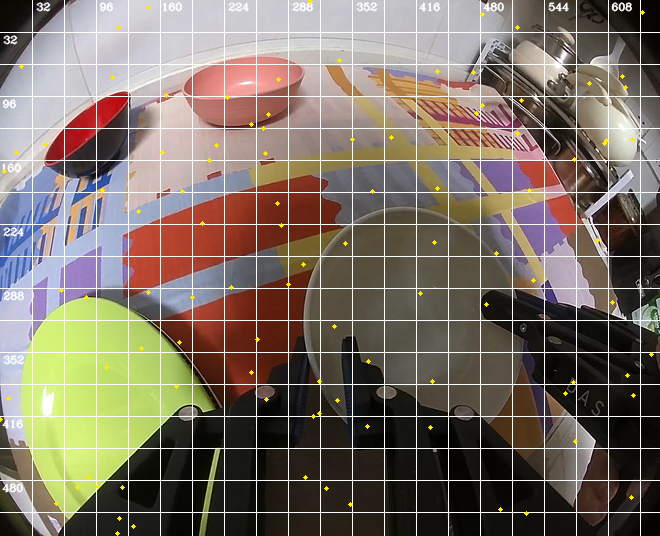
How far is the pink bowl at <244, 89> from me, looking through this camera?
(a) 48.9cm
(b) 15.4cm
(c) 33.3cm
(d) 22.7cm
d
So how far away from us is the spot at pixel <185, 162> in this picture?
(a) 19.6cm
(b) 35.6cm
a
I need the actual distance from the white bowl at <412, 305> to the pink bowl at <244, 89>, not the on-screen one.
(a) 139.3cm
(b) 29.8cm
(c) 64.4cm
b
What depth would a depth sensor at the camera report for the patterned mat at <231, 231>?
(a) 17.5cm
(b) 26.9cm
a
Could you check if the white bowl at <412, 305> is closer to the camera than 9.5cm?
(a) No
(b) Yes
a
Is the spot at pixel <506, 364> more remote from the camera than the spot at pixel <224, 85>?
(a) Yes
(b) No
b
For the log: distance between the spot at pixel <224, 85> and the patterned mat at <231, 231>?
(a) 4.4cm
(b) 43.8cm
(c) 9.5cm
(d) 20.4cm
d
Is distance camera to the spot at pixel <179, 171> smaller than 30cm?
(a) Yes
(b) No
a
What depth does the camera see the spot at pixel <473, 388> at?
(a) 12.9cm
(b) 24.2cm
a
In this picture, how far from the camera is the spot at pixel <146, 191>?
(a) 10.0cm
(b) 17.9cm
b
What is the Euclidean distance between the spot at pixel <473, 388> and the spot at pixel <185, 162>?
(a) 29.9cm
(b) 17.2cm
a
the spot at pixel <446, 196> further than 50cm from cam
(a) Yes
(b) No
b
